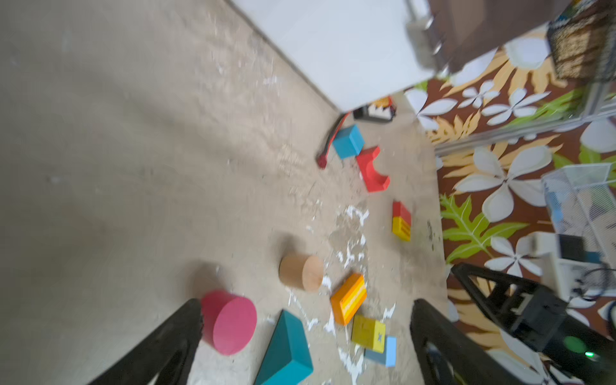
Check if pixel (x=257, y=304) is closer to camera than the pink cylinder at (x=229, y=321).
nope

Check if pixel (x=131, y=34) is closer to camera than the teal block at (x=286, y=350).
yep

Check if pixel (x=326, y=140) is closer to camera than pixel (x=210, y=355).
nope

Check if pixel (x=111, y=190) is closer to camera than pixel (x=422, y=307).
nope

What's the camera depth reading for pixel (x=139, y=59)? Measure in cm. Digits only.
13.7

